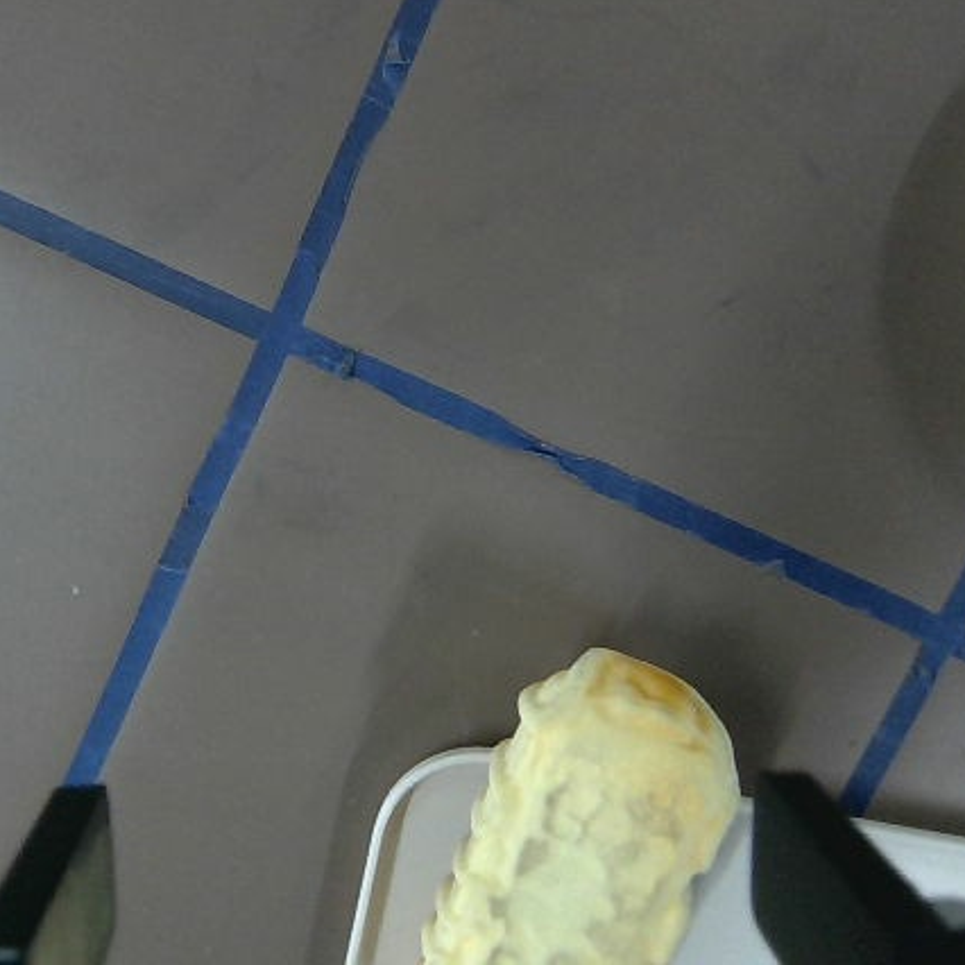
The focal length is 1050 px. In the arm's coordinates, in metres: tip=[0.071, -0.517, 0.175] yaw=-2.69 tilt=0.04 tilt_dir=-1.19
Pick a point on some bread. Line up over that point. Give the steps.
Bread: at (610, 796)
Spot straight below the gripper: (384, 561)
Error right in the image ≈ 0.060 m
Error up in the image ≈ -0.057 m
Image right, in the arm's axes = (cos(yaw), sin(yaw)) = (cos(-2.69), sin(-2.69)) = (-0.900, -0.436)
Image up, in the arm's axes = (-sin(yaw), cos(yaw)) = (0.436, -0.900)
Move = error right * image right + error up * image up = 0.060 * (-0.900, -0.436) + (-0.057) * (0.436, -0.900) = (-0.079, 0.025) m
Target = tip + move = (0.071, -0.517) + (-0.079, 0.025) = (-0.008, -0.492) m
Distance to move = sqrt((-0.079)^2 + 0.025^2) = 0.083 m
Already lined up (within 0.02 m)? 0.083 >= 0.02, so no
